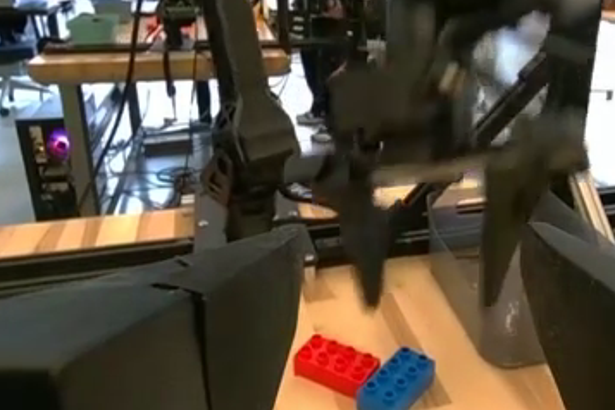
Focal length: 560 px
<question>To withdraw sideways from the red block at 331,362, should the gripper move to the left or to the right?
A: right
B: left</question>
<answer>A: right</answer>
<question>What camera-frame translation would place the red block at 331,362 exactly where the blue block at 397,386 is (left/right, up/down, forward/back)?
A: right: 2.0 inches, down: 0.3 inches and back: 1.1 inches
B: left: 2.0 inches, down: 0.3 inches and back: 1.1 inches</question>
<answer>A: right: 2.0 inches, down: 0.3 inches and back: 1.1 inches</answer>
